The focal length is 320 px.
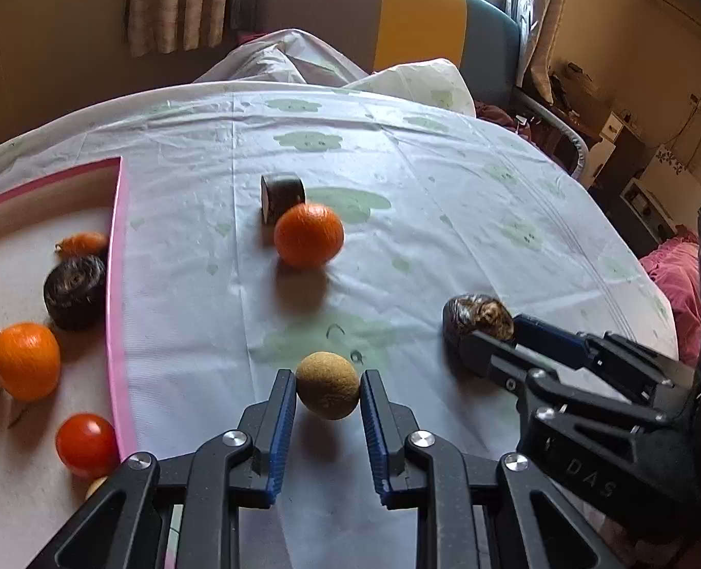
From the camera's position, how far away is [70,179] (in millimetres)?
159

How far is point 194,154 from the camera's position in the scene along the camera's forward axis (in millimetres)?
237

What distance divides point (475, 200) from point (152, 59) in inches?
41.91

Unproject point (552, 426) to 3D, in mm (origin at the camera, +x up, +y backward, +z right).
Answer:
(-42, -75, 63)

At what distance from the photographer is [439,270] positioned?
21.2 cm

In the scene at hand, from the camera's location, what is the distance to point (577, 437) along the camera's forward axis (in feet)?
0.227

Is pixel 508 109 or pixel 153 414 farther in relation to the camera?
pixel 508 109

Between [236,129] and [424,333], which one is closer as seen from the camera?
[424,333]

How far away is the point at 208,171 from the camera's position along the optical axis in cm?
22.7

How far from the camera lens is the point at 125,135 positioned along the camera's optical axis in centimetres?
23.6

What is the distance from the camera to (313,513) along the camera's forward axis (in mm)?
104

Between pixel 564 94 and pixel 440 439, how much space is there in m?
2.054

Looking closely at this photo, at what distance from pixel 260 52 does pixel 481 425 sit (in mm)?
738

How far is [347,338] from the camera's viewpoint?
0.535ft

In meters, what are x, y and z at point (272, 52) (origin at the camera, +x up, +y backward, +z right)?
(0.504, -0.530, -0.155)

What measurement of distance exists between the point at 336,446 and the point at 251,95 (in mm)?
392

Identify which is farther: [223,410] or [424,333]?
[424,333]

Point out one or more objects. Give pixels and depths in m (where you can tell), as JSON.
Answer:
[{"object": "small tan round fruit", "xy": [328, 384], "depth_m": 0.111}, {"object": "dark round fruit", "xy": [74, 290], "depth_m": 0.111}, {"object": "small orange fruit", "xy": [82, 243], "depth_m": 0.135}, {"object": "tomato", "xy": [86, 444], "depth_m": 0.075}, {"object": "pink-rimmed tray", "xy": [117, 297]}]
